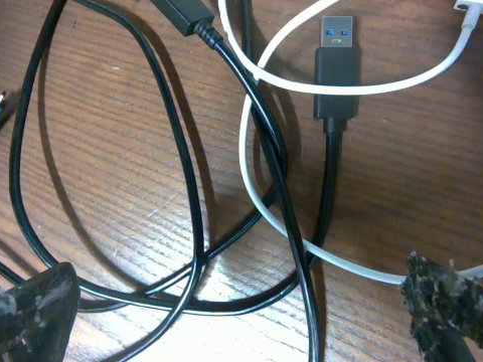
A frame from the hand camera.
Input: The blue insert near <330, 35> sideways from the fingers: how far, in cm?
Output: Right: 3.7 cm.
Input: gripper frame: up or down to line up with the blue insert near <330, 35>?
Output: Up.
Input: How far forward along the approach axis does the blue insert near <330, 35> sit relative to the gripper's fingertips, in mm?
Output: About 70 mm.
